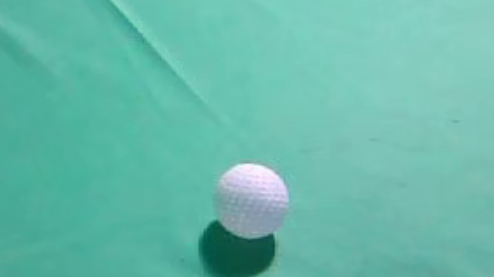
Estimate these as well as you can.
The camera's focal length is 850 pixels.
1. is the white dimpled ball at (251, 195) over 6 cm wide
No.
